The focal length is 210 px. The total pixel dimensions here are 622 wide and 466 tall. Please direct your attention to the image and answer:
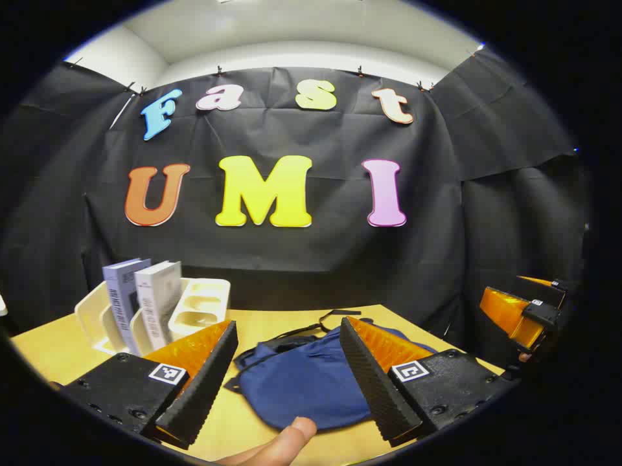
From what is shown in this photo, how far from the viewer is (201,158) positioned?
67.3 cm

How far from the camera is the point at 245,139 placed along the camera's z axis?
699mm

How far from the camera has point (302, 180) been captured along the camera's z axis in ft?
2.37

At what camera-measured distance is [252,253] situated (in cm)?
68.3

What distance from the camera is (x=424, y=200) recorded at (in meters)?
0.76

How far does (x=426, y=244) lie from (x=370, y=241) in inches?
9.74

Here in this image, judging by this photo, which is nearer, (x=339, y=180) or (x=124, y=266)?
(x=124, y=266)

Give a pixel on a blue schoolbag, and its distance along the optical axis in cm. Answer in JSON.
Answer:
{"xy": [309, 382], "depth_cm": 28.7}

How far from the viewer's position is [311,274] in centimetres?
71.6

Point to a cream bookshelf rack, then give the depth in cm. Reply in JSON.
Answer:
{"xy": [201, 304], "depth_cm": 38.7}

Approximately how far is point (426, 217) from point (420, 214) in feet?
0.10

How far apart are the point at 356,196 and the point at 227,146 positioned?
1.765 feet

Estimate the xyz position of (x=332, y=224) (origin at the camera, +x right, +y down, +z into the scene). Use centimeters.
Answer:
(7.7, -3.5, 72.7)

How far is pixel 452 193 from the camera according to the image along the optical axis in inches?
29.52

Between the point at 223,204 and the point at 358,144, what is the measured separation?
0.59 metres

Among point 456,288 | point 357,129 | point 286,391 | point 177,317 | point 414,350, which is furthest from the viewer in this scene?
point 357,129

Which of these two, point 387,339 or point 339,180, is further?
point 339,180

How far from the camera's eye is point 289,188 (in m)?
0.71

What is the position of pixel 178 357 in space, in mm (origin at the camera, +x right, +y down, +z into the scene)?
(-67, 75, 73)

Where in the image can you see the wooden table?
[55, 340]
